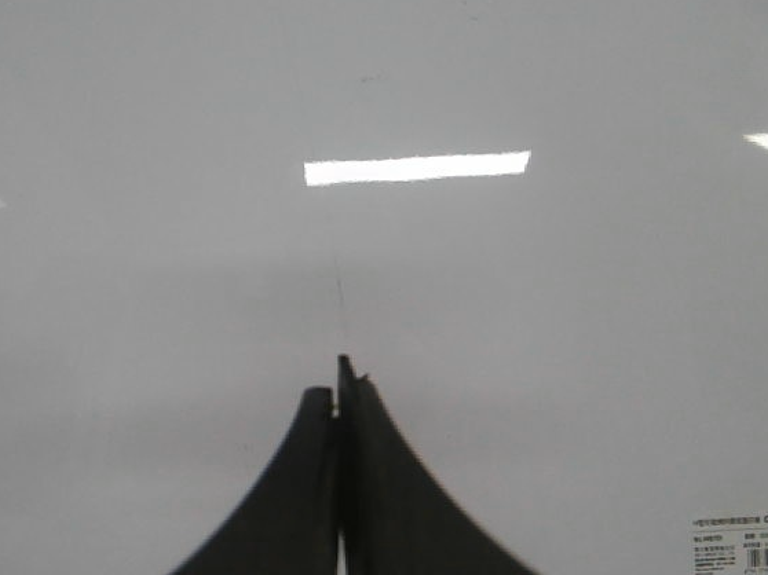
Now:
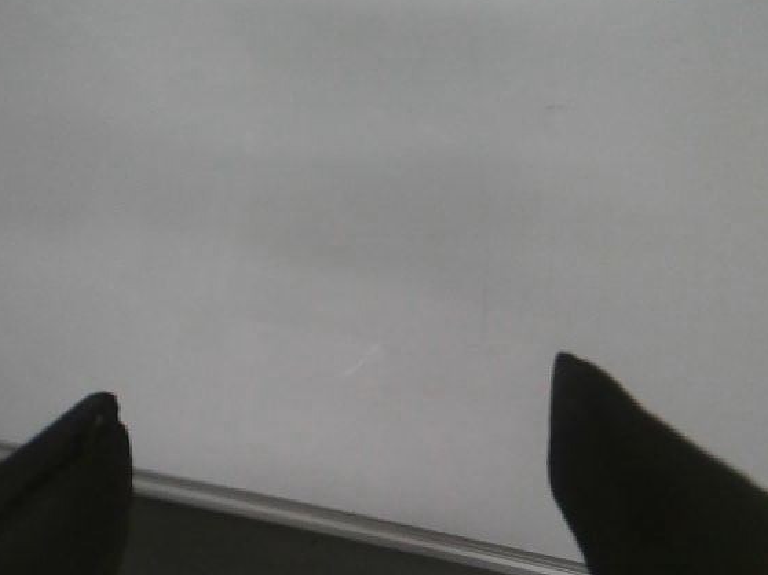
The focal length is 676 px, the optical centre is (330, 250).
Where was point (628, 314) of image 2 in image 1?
[471, 266]
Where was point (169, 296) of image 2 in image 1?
out of view
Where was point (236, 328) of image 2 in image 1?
[69, 384]
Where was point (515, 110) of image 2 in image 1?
[319, 90]
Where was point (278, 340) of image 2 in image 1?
[120, 387]
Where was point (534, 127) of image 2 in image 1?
[340, 102]
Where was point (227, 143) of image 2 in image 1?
[42, 176]
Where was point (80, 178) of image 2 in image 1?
out of view
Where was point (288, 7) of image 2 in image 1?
[91, 34]
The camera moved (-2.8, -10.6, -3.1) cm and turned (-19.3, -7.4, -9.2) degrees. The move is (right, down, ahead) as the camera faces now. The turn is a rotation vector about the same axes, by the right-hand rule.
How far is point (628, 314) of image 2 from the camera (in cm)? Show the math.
Match in image 1: (471, 266)
Lens distortion: small
Without the rotation = (471, 266) rotated by (19.3, 7.4, 9.2) degrees = (589, 60)
Shift in y = 60 − 314 = -254 px
Pixels from centre = 60 − 250 = -190 px
Depth = (focal length × move down − pixels from centre × move ahead) / shift = (676 × (-10.6) − (-190) × (-3.1)) / (-254) = (-7165.6 − 589) / (-254) = -7754.6 / (-254) = 30.5 cm
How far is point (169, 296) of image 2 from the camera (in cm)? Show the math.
Match in image 1: out of view, so can't triangulate
Depth ≈ 36.5 cm
